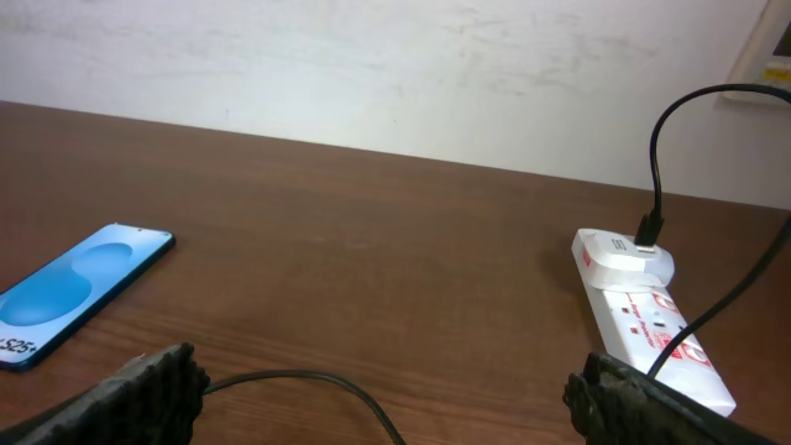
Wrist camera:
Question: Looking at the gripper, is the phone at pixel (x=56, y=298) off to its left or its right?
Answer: left

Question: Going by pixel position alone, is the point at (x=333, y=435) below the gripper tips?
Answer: yes

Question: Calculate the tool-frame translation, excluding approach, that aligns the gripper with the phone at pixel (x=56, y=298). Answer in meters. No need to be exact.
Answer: left 0.26 and down 0.11

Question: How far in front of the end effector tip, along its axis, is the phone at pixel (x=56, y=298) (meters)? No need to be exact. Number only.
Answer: 0.18

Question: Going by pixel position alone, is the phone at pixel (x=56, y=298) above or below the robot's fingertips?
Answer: above

